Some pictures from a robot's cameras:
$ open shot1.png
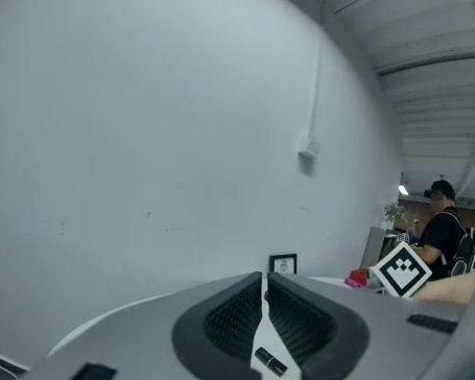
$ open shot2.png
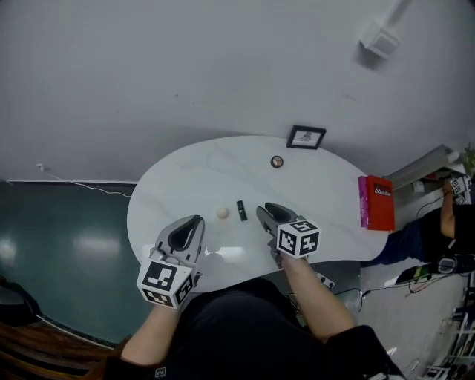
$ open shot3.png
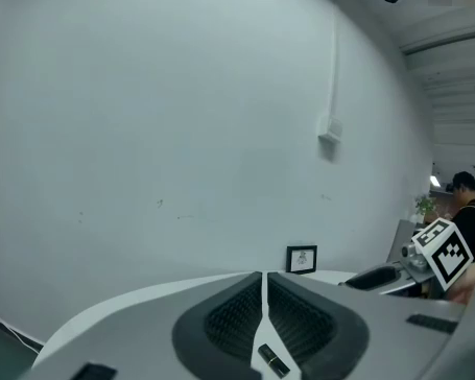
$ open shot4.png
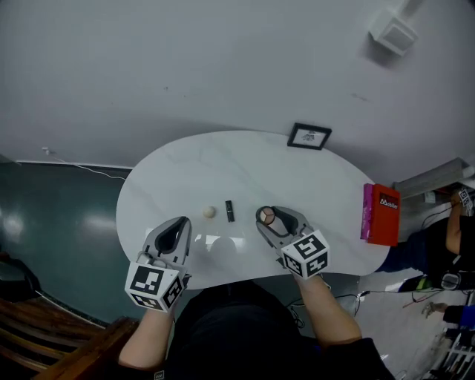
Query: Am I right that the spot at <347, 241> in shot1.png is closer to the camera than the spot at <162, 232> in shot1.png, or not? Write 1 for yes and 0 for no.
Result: 0
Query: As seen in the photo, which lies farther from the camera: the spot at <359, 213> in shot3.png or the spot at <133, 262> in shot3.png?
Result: The spot at <359, 213> in shot3.png.
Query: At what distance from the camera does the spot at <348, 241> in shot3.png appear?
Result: Approximately 26.0 inches.
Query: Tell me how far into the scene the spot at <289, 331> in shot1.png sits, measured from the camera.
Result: Approximately 2.9 inches.
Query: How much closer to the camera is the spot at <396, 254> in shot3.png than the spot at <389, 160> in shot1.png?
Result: 15.1 inches.
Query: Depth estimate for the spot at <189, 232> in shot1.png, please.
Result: Approximately 18.3 inches.
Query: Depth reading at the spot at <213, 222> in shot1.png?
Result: Approximately 19.4 inches.
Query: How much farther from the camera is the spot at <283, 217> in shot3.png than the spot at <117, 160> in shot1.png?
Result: 6.6 inches.
